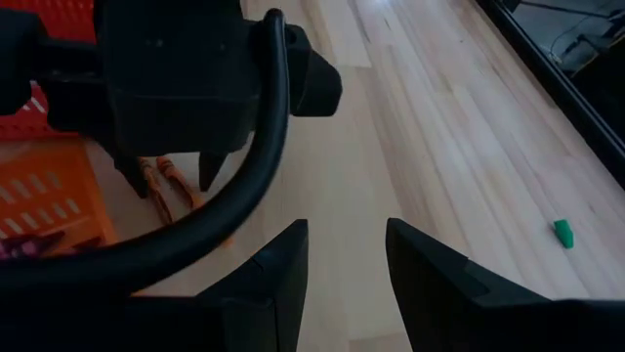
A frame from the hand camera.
farther item, the point at [544, 130] vs the point at [315, 188]: The point at [544, 130].
closest to lens, the point at [133, 84] or the point at [543, 227]: The point at [133, 84].
closer to viewer the point at [603, 291] vs the point at [126, 174]: The point at [126, 174].
the point at [597, 242]–the point at [315, 188] distance: 10.4 inches.
